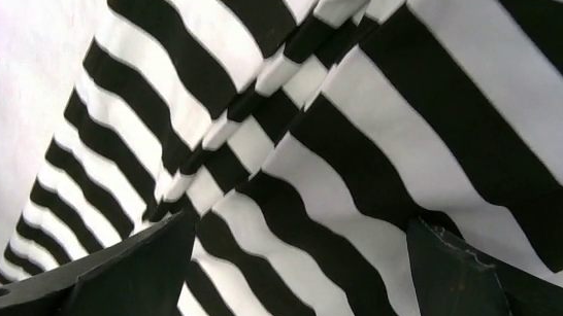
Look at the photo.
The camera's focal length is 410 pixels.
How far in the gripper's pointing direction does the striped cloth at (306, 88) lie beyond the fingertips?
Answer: ~1.7 in.
